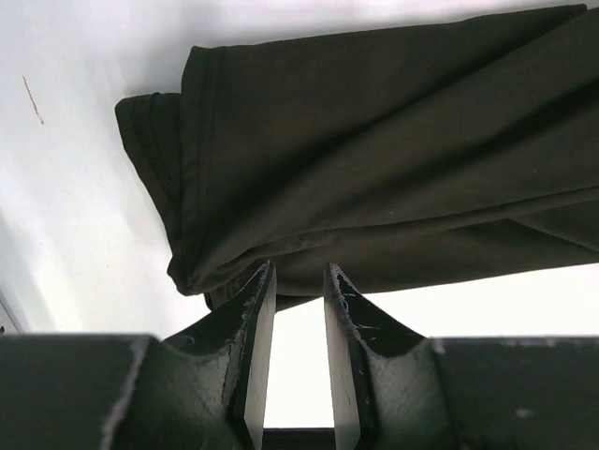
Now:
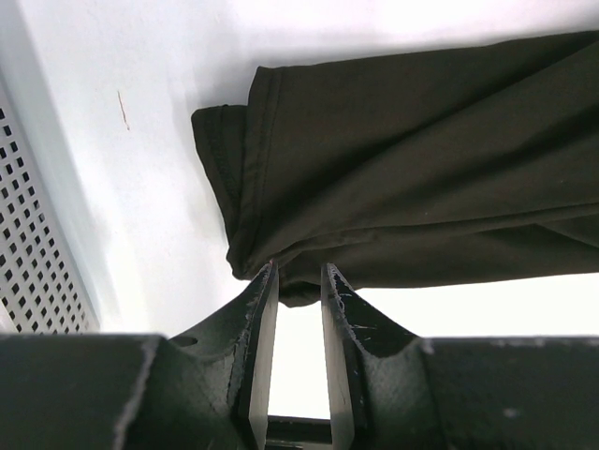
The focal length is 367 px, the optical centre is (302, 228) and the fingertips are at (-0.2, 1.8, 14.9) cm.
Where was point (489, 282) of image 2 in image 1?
[461, 282]
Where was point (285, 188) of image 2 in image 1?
[233, 189]
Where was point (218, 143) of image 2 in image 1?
[149, 139]
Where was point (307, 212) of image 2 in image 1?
[259, 215]
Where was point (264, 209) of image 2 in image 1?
[210, 213]
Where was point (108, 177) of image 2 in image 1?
[23, 180]
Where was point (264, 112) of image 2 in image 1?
[201, 101]
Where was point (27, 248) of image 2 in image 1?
out of view
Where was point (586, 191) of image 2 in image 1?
[560, 182]
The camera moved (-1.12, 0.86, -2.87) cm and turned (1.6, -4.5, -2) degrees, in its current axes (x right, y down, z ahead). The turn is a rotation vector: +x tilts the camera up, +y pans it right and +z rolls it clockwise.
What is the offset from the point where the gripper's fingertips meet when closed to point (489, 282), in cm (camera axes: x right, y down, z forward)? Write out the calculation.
In image 1: (461, 282)
Lens distortion: small
With the camera's turn undone = (461, 282) rotated by (-1.6, 4.5, 2) degrees = (495, 301)
Disparity in y = 301 - 282 = 19 px
Pixels from centre = 301 - 228 = 73 px
Depth = (focal length × move down - pixels from centre × move ahead) / disparity = (367 × 0.86 - 73 × (-2.87)) / 19 = (315.62 - (-209.51)) / 19 = 525.13 / 19 = 27.6 cm
Right of the camera ≈ 14.2 cm
Down from the camera ≈ 4.1 cm
Offset = (right, down, depth) - fingertips = (14.2, 4.1, 27.6) - (-0.2, 1.8, 14.9) = (14.4, 2.3, 12.7) cm
Between the fingers? no
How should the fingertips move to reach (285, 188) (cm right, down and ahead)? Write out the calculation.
In image 1: (233, 189)
Lens distortion: small
With the camera's turn undone = (233, 189) rotated by (-1.6, 4.5, 2) degrees = (264, 198)
Disparity in x = 264 - 285 = -21 px
Pixels from centre = 264 - 302 = -38 px
Depth = (focal length × move right - pixels from centre × move ahead) / disparity = (367 × (-1.12) - (-38) × (-2.87)) / (-21) = (-411.04 - 109.06) / (-21) = -520.1 / (-21) = 24.8 cm
Right of the camera = (x - centre x) × depth / focal length = (285 - 302) × 24.8 / 367 = -1.1 cm
Down from the camera = (y - centre y) × depth / focal length = (188 - 228) × 24.8 / 367 = -2.7 cm
Offset = (right, down, depth) - fingertips = (-1.1, -2.7, 24.8) - (-0.2, 1.8, 14.9) = (-0.9, -4.5, 9.9) cm
Between the fingers? no
